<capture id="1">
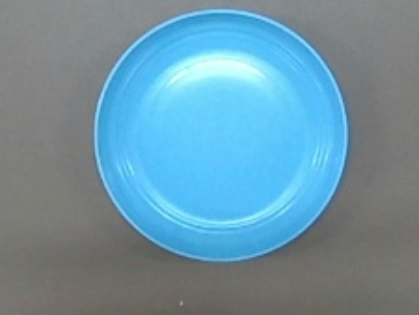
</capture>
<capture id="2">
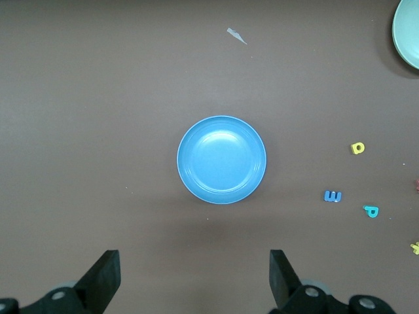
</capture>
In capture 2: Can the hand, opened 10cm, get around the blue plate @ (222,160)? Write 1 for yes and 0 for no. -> 0
